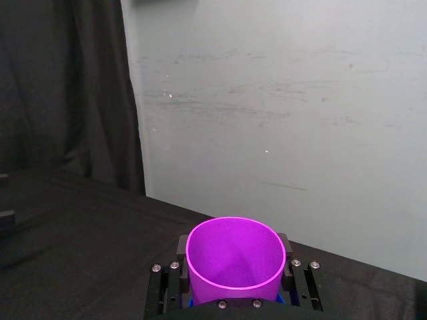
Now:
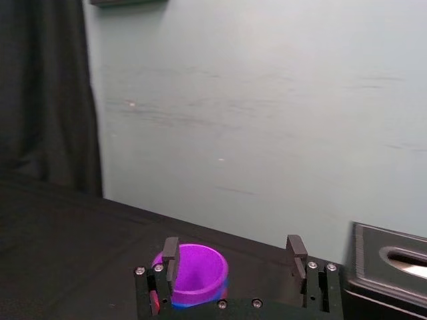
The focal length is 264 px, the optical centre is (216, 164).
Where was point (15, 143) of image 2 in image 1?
[59, 140]
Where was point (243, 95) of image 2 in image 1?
[291, 77]
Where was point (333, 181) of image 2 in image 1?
[405, 174]
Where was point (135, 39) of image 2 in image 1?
[171, 26]
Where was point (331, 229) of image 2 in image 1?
[403, 232]
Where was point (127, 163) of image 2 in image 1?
[167, 157]
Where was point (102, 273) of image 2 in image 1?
[135, 281]
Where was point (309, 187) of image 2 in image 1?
[374, 181]
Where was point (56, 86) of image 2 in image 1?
[96, 81]
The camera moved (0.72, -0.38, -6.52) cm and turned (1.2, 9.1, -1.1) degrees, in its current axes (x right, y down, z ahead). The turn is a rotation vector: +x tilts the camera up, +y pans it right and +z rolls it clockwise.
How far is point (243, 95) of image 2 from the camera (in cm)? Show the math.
In image 1: (291, 77)
Lens distortion: small
With the camera's turn undone = (291, 77) rotated by (-1.2, -9.1, 1.1) degrees = (248, 87)
Shift in y = 87 - 95 = -8 px, too small to triangulate
Estimated depth ≈ 69.4 cm
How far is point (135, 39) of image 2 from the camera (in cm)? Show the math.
In image 1: (171, 26)
Lens distortion: small
With the camera's turn undone = (171, 26) rotated by (-1.2, -9.1, 1.1) degrees = (130, 26)
Shift in y = 26 - 39 = -13 px
Pixels from centre = 26 - 164 = -138 px
Depth = (focal length · move down - pixels from centre · move ahead) / shift = (264 · (-0.38) - (-138) · (-6.52)) / (-13) = (-100.32 - 899.76) / (-13) = -1000.08 / (-13) = 76.9 cm
